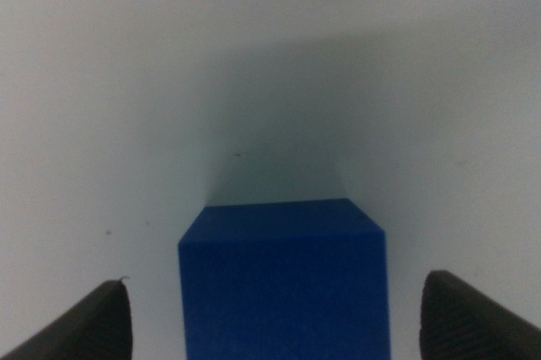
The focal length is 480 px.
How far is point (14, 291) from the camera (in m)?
0.17
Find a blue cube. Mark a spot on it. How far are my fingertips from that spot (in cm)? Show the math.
Where the fingertips would meet: pixel (274, 314), depth ≈ 11.9 cm
Blue cube: pixel (283, 260), depth ≈ 11.9 cm
Forward = object depth - fingertip depth = 11.9 - 11.9 = 0.0 cm
Right of the fingertips ≈ 0.2 cm
Down from the fingertips ≈ -1.4 cm
Total distance = √(forward² + right² + down²) = √(0.0² + 0.2² + (-1.4)²) = 1.4 cm
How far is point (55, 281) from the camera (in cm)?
16.8
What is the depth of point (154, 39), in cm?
15.8
